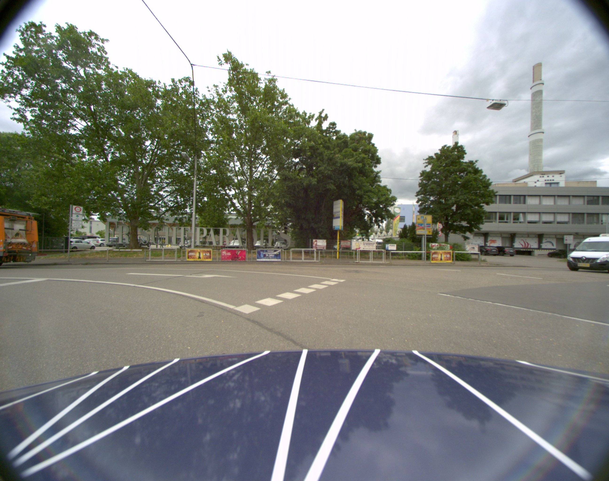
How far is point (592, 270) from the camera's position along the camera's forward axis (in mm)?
13751

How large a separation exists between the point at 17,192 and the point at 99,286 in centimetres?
2723

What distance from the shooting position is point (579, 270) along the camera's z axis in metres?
14.8

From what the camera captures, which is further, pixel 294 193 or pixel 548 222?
pixel 548 222

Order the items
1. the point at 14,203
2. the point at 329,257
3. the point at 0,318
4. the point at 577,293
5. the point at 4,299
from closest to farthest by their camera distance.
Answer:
the point at 0,318 < the point at 4,299 < the point at 577,293 < the point at 329,257 < the point at 14,203

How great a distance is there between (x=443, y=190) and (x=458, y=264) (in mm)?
10004

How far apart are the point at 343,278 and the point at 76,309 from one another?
8.20m

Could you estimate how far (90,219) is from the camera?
26707 millimetres

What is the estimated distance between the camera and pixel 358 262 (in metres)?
15.8

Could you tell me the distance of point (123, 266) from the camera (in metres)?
15.1

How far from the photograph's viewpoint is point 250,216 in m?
21.4

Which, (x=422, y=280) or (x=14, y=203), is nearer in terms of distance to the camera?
(x=422, y=280)

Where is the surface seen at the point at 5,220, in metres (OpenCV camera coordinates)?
(-16.49, -1.21, 11.75)

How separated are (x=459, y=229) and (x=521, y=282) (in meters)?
15.1

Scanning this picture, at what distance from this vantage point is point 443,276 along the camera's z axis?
34.1 feet

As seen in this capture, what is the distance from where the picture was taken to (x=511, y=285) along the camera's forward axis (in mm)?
8421

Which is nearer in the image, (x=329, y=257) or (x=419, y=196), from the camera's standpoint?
(x=329, y=257)

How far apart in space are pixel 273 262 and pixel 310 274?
21.7ft

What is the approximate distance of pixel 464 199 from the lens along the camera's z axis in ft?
61.7

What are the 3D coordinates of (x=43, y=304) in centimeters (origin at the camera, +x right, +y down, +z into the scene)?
(-659, 155, 537)

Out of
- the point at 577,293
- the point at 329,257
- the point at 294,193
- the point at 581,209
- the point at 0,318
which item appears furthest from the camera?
the point at 581,209

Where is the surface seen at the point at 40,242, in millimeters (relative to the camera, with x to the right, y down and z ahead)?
(-16429, 6, 13229)

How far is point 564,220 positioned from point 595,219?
5.49 metres
